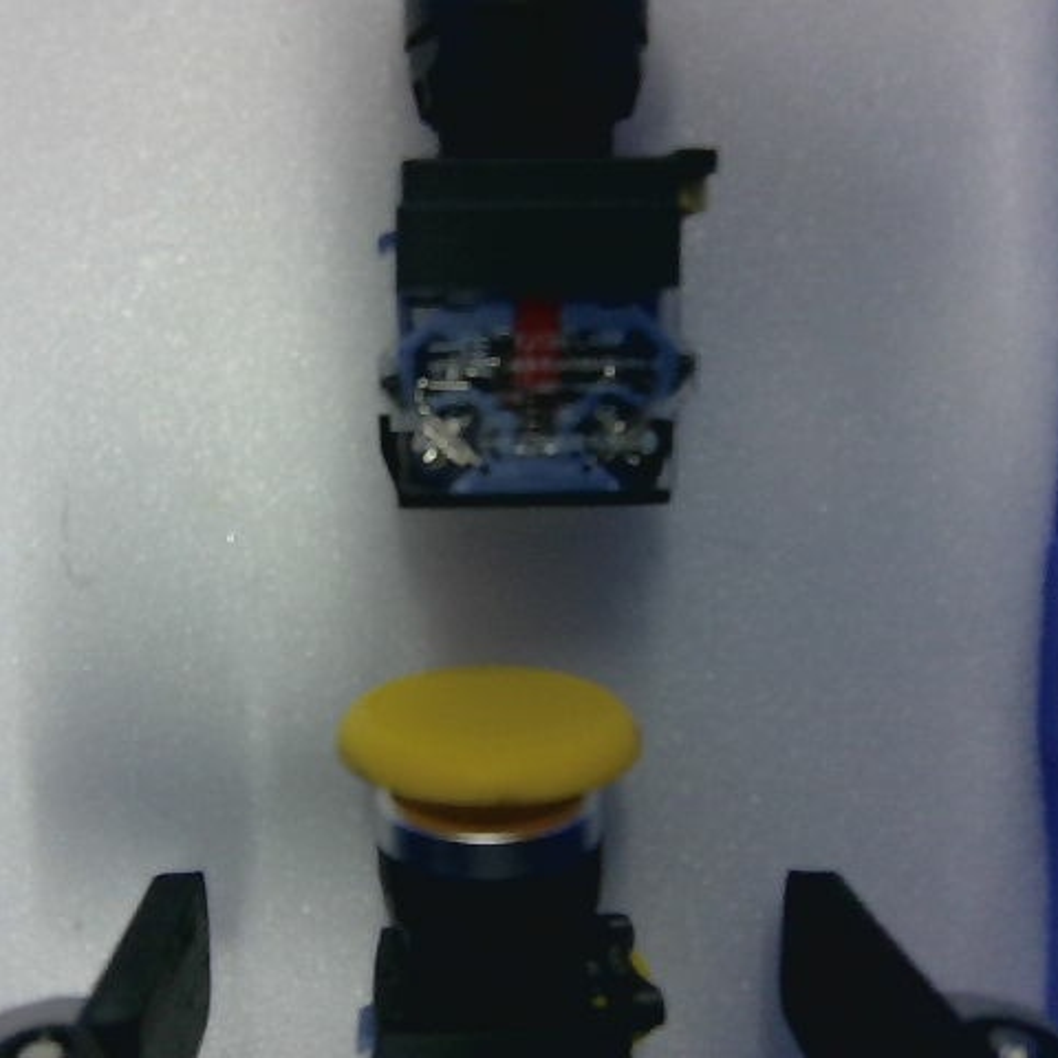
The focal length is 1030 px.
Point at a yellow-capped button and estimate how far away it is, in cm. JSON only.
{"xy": [488, 737], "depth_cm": 14.1}
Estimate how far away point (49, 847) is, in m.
0.180
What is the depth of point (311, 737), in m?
0.177
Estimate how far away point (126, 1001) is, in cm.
11.6
